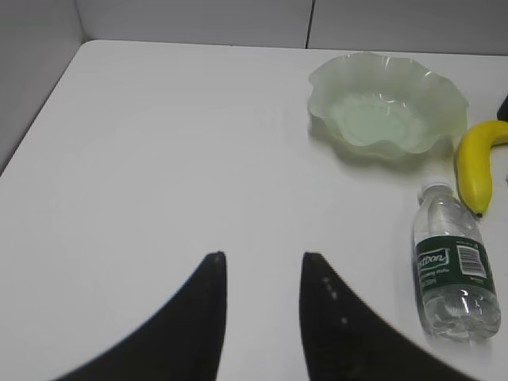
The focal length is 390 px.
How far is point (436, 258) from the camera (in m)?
0.358
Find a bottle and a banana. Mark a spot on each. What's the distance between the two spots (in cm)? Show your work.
Bottle: pixel (461, 305), depth ≈ 32.5 cm
Banana: pixel (487, 134), depth ≈ 51.6 cm
Offset across the image ≈ 21.0 cm
Depth offset = 51.6 − 32.5 = 19.1 cm
Total distance = √(offset across the image² + depth offset²) = √(21.0² + 19.1²) = 28.4 cm
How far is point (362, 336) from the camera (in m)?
0.074
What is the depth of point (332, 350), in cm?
7.7
